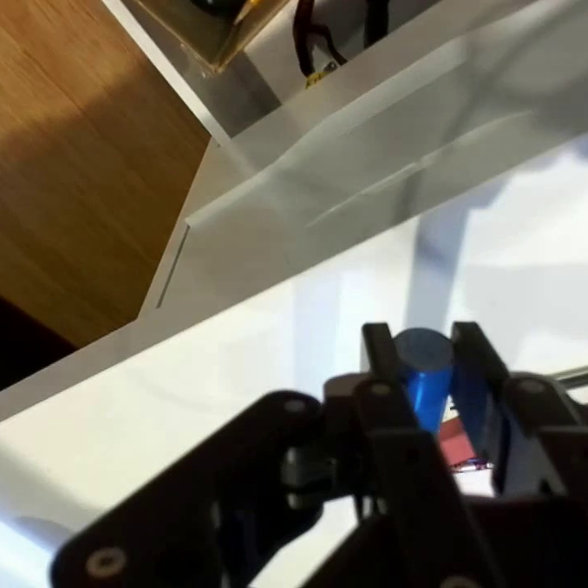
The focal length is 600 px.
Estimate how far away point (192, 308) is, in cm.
28.5
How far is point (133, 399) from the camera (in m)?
0.306
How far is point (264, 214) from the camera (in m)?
0.345
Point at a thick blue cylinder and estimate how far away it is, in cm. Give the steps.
Position in the image: (424, 345)
Edges: (419, 328), (441, 419)
Apparent size = √((441 - 419)² + (419 - 328)²) = 94 px
Physical size ≈ 2.6 cm
Depth = focal length × physical size / apparent size = 600 × 2.6 / 94 = 16.6 cm
